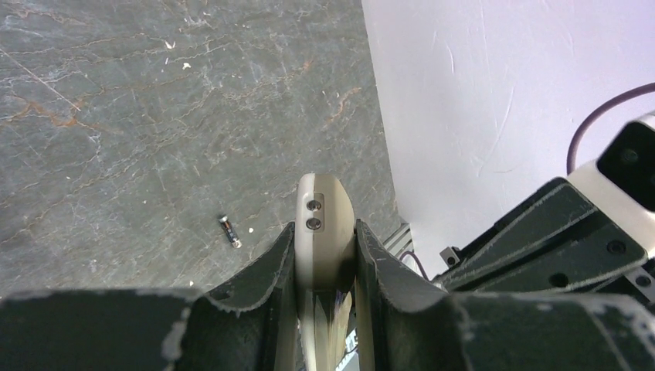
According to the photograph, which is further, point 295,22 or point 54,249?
point 295,22

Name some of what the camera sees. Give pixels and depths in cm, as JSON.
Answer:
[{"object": "remote", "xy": [324, 224], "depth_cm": 11.6}]

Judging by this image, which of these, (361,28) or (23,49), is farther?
(361,28)

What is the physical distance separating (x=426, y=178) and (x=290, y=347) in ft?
2.460

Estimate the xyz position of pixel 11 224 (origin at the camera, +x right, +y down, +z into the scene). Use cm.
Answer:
(-22.8, 2.8, 23.4)

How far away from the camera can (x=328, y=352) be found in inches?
4.78

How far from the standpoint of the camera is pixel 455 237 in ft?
2.646

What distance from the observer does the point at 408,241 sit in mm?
850

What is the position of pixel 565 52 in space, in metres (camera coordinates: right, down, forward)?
(0.436, -0.248, 0.616)

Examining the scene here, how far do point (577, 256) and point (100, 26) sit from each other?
15.66 inches

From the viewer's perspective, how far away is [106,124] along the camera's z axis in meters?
0.290

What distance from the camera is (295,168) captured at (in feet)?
1.654

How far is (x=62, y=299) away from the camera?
0.111 feet

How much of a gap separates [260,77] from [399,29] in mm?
444

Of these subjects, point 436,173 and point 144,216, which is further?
point 436,173

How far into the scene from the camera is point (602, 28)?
1.905 feet

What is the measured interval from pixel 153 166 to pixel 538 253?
0.325 m

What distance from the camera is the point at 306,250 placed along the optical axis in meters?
0.112
